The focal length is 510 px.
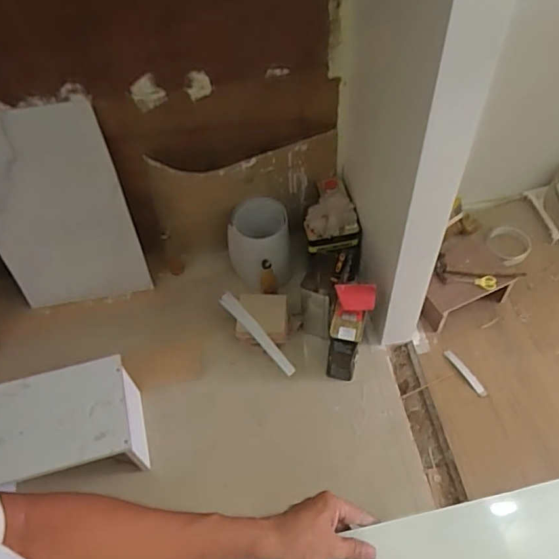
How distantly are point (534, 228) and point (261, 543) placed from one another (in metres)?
1.67

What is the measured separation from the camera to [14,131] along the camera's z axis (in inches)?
56.63

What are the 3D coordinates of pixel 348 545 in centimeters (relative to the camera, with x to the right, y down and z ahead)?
(7.2, 27.5, 49.5)

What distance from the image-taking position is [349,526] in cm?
52.0

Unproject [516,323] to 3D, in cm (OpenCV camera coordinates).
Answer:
(77.0, 14.7, 162.8)

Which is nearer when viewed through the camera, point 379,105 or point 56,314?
point 379,105

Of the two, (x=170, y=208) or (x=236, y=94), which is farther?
(x=170, y=208)

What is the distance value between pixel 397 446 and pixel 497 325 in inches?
20.68

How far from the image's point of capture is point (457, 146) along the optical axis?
1.10m

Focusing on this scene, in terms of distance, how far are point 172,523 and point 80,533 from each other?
0.07 meters

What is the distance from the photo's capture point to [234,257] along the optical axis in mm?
1667

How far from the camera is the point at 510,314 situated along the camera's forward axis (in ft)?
5.38

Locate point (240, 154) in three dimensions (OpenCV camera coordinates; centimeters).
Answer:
(-11.1, -35.5, 157.8)

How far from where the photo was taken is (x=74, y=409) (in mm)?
1325

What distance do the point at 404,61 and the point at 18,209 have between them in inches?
45.89

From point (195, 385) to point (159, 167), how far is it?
65.9cm

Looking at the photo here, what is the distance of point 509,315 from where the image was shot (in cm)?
163.8

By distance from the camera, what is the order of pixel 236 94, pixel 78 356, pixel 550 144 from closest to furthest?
pixel 236 94 < pixel 78 356 < pixel 550 144

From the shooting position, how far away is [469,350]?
1588 millimetres

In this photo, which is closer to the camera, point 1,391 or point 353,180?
point 1,391

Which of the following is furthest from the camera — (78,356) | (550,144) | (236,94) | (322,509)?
(550,144)

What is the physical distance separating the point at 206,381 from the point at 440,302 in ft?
2.56

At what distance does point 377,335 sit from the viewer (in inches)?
63.26
